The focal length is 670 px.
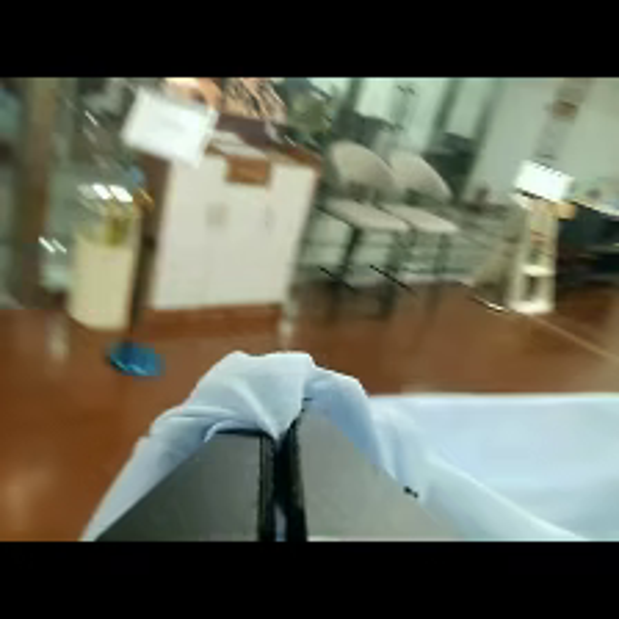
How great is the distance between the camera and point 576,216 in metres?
4.69

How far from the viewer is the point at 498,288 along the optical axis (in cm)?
459.3

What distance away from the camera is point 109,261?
8.683 feet

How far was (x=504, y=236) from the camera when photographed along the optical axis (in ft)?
14.68

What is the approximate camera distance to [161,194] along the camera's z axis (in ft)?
9.01

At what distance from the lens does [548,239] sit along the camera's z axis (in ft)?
14.65

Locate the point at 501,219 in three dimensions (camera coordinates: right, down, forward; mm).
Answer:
(1433, -675, 4460)

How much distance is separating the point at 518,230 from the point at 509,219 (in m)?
0.09

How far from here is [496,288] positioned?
4.60 m

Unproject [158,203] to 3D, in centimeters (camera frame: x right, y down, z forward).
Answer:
(-53.6, -48.5, 275.4)

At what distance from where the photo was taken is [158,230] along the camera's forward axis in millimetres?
2785

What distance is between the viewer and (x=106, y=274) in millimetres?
2666

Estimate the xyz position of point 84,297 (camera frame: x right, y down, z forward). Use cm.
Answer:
(-82.3, -9.2, 268.0)
